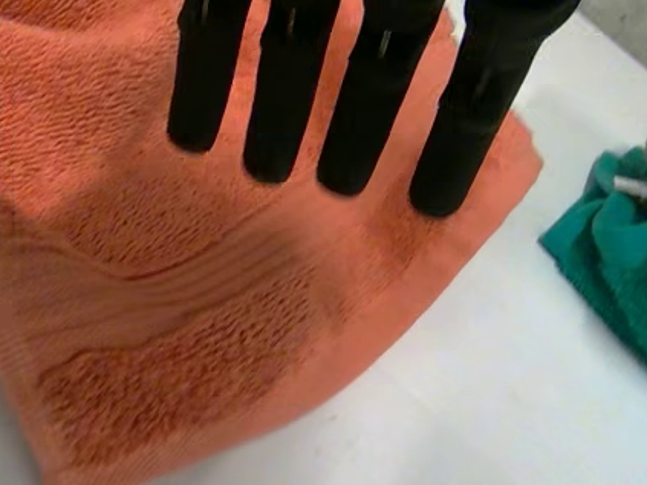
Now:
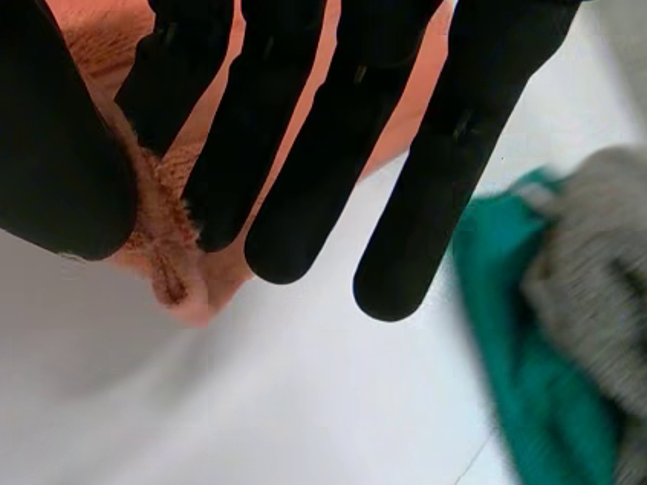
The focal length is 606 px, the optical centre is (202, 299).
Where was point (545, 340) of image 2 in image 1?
out of view
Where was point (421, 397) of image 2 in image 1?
[627, 447]
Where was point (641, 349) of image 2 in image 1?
out of view
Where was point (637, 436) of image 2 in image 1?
out of view
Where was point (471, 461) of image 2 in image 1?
out of view
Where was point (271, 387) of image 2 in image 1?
out of view
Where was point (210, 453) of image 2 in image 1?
out of view
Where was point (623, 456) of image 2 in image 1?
out of view
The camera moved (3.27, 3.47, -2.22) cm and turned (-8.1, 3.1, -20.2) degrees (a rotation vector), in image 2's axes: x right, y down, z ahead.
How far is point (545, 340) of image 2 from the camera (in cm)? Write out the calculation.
Match in image 1: out of view, so can't triangulate
Depth ≈ 29.2 cm
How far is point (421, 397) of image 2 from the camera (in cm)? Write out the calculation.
Match in image 1: (627, 447)
Lens distortion: small
Corrected for the turn = (627, 447) rotated by (8.1, -3.1, 20.2) degrees = (509, 478)
Shift in x = 509 − 421 = 88 px
Pixels from centre = 509 − 202 = 307 px
Depth = (focal length × move right − pixels from centre × move ahead) / shift = (606 × 3.27 − 307 × (-2.22)) / 88 = (1981.62 − (-681.54)) / 88 = 2663.16 / 88 = 30.3 cm
